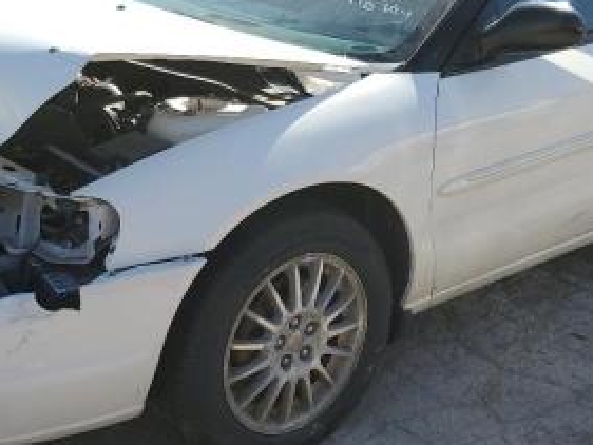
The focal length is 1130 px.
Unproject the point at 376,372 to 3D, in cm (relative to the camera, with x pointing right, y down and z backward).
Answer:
(25, 47, -360)

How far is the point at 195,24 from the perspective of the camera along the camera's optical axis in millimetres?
3422

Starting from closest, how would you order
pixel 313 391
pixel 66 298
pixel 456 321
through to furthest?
pixel 66 298
pixel 313 391
pixel 456 321

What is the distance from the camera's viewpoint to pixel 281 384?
3212mm

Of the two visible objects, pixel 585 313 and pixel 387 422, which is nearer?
pixel 387 422

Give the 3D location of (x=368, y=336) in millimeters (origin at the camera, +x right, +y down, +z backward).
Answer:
(213, 336, -3370)

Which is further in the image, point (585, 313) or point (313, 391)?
point (585, 313)

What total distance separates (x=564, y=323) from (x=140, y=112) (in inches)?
67.5

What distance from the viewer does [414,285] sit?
3.45m

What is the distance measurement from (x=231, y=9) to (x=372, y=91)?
0.81 metres

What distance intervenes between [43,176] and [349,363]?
3.39 ft

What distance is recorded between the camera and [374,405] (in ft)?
11.7

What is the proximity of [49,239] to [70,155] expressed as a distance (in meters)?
0.38

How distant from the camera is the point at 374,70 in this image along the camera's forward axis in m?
3.28

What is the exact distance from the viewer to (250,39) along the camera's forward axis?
10.9ft

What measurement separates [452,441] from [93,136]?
4.60 ft

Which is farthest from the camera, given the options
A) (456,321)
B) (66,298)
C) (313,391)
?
(456,321)

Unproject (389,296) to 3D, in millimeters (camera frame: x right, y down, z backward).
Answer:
(276, 218, -3373)

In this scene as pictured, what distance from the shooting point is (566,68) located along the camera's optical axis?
3638 mm

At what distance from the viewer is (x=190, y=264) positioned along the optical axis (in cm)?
286

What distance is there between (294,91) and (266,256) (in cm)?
56

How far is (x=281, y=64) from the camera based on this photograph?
311 centimetres
